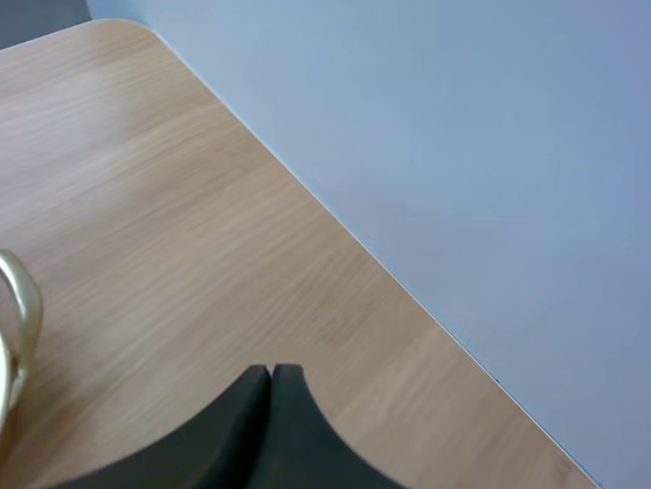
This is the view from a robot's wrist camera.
I wonder if point column 638, row 186 is further away from the camera than point column 591, row 392.
A) No
B) Yes
Answer: A
Please compute the straight-line distance between point column 201, row 143 and point column 638, row 186.
A) 0.316 meters
B) 0.600 meters
Answer: A
By what amount is point column 60, row 53 deeper than point column 518, row 180?
A) 0.079 meters
B) 0.053 meters
C) 0.179 meters
D) 0.119 meters
Answer: C
